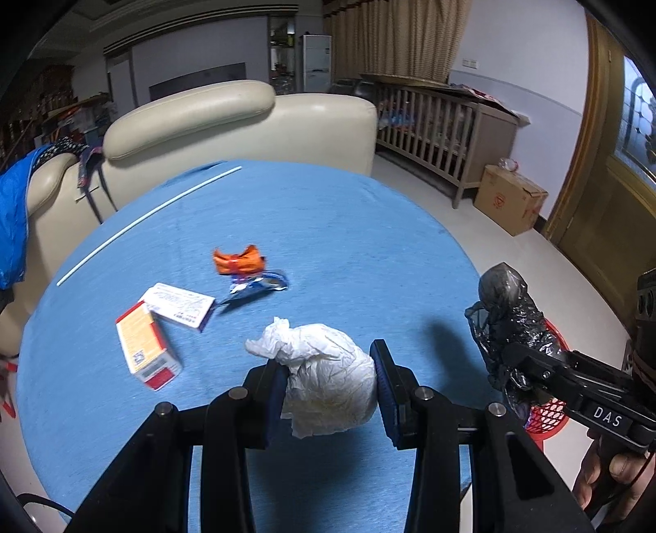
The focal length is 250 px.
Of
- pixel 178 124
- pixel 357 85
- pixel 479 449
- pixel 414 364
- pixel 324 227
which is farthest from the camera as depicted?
pixel 357 85

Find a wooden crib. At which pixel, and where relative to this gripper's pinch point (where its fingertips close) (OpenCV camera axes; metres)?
(443, 127), offset (0.865, -1.175, 1.349)

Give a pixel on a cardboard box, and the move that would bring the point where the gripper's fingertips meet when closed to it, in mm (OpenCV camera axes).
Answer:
(511, 199), offset (1325, -622, 1264)

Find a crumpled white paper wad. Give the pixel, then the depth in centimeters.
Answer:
(324, 381), 9.7 centimeters

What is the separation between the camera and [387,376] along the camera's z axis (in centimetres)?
8.8

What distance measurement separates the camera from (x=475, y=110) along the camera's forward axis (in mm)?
1158

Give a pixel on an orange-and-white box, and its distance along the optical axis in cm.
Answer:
(146,349), 19.2 cm

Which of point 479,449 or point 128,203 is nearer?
point 479,449

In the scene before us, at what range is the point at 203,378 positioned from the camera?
0.734 feet

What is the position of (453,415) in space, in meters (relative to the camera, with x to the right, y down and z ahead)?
(0.039, 0.041, 0.063)

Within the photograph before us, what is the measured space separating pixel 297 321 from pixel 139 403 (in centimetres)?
20.9

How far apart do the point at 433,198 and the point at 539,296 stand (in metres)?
1.099

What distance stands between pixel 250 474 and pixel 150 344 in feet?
0.502

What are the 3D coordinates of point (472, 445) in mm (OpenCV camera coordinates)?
(49, 56, 61)

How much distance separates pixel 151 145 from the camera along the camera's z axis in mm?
490

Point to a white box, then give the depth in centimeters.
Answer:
[181,306], 26.6 centimeters

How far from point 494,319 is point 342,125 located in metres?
0.746

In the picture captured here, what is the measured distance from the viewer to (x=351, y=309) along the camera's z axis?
0.953 ft

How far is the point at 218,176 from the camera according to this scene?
57.2 cm

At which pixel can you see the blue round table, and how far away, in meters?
(349, 230), 0.399 meters

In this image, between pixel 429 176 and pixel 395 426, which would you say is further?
pixel 429 176

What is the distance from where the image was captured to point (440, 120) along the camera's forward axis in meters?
1.472

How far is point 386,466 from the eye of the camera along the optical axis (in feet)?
0.560
